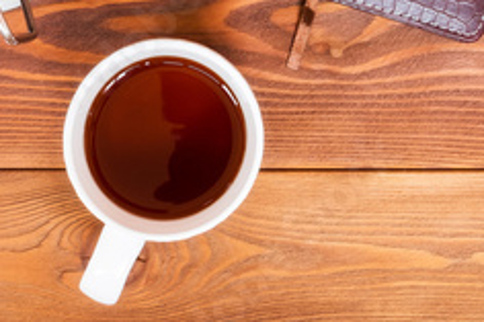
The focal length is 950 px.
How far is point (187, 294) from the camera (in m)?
0.485
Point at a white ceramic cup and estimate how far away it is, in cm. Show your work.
Location: (130, 224)
Edge pixels: (95, 298), (202, 46)
Apparent span = sqrt((202 - 95)**2 + (298 - 46)**2) = 274 px
Physical span ~ 12.6 cm
Distance from the camera = focal length * physical span / apparent span = 950 * 12.6 / 274 = 43.7 cm
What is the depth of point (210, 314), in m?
0.485
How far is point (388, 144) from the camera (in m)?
0.486
